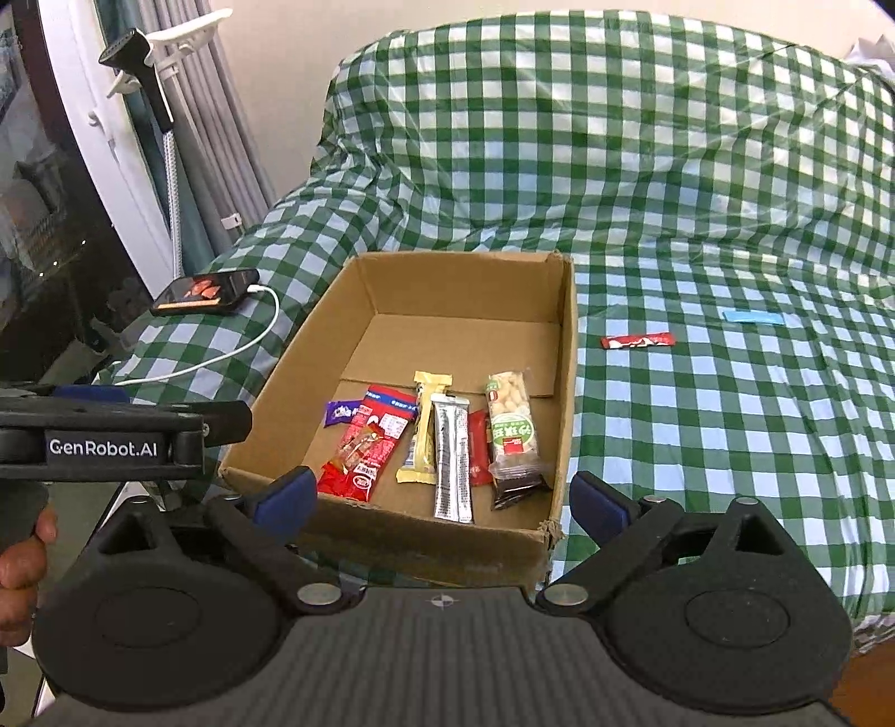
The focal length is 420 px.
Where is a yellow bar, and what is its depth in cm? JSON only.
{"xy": [427, 431], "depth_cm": 40.4}
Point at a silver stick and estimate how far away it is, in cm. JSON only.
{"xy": [450, 463], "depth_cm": 37.2}
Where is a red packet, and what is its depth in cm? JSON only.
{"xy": [364, 443], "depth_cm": 40.8}
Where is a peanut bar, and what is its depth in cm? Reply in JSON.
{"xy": [513, 431], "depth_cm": 37.1}
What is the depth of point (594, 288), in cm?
61.1
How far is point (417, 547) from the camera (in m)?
0.30
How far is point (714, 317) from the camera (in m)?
0.52
